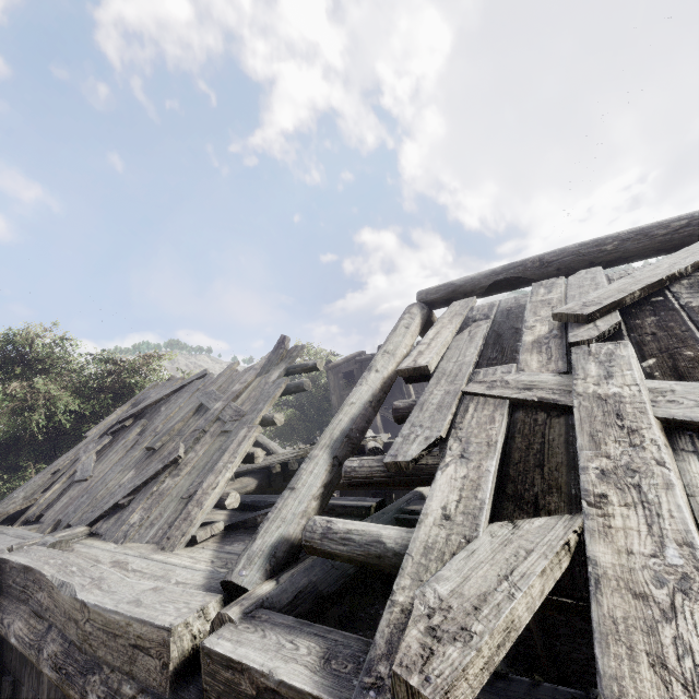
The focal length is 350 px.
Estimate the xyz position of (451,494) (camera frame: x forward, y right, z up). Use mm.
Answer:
(2035, 595, -843)

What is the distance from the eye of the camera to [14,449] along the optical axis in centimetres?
1357

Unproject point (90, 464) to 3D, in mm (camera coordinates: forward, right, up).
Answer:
(7809, -5795, -2574)

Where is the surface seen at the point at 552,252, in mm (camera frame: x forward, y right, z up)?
(5141, 2980, 1422)

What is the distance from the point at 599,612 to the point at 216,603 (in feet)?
8.00

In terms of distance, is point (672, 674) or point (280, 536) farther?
point (280, 536)

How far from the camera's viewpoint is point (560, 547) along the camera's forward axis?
4.77 feet

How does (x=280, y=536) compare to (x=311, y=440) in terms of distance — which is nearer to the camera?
(x=280, y=536)

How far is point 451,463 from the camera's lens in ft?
7.46

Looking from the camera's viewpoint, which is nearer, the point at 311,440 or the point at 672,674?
the point at 672,674

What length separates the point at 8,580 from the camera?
14.2 feet

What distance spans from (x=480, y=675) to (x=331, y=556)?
1285mm

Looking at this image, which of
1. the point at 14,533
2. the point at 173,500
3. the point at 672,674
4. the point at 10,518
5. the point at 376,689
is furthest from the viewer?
the point at 10,518

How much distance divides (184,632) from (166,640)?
0.10 metres

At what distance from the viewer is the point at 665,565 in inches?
51.3

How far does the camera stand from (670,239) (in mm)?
4289

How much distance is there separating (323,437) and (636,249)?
15.2ft

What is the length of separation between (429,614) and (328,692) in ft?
2.29

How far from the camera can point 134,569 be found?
3.75 meters

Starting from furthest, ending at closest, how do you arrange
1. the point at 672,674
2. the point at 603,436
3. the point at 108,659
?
the point at 108,659 → the point at 603,436 → the point at 672,674

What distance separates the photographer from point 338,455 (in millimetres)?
3625

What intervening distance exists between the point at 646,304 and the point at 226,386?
7.41 meters

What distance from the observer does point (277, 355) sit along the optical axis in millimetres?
7555
